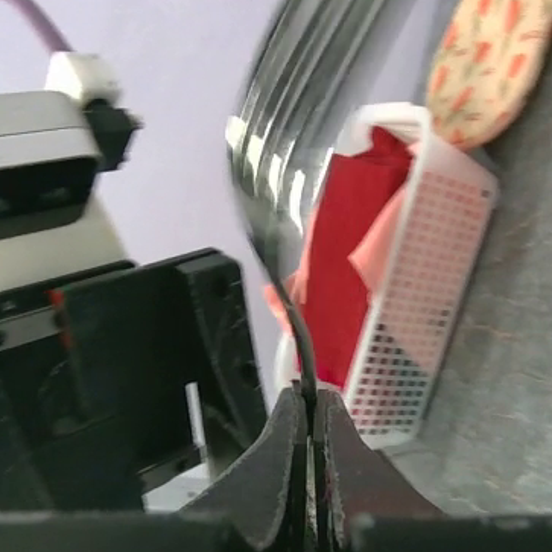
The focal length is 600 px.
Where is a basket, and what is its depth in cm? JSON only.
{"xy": [452, 192], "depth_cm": 51.3}
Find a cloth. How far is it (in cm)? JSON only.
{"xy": [488, 58], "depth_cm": 54.2}
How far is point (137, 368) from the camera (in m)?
0.204
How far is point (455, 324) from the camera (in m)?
0.580
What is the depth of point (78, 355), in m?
0.190
